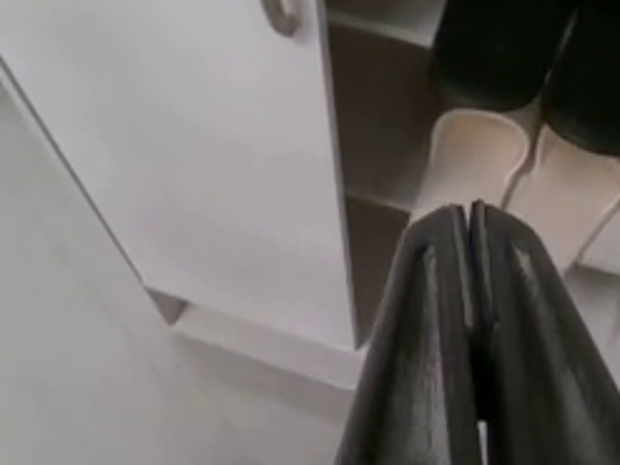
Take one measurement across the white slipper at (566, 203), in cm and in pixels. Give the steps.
Real size: about 8.9 cm
Edge pixels: (520, 181), (603, 221)
Size in pixels = sqrt((603 - 520)^2 + (221 - 181)^2) = 92 px
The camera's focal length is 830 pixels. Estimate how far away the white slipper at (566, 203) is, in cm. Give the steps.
Depth = focal length * real size / size in pixels = 830 * 8.9 / 92 = 80.3 cm
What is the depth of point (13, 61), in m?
0.641
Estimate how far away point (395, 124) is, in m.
0.834
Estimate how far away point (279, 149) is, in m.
0.638
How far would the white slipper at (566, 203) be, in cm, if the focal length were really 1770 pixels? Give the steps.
Depth = focal length * real size / size in pixels = 1770 * 8.9 / 92 = 171.2 cm
